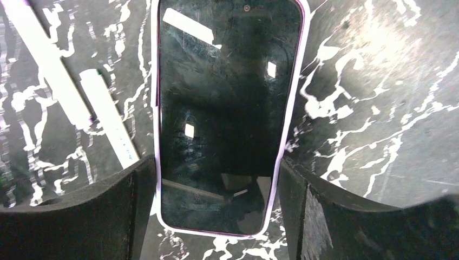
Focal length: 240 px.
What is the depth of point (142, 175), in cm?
11.4
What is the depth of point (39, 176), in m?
0.24
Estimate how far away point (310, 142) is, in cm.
14.2
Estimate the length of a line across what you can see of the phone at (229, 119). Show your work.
Real size ≈ 7.4 cm
Opposite edges: (153, 119), (290, 119)
Apparent size = 290 − 153 = 137 px
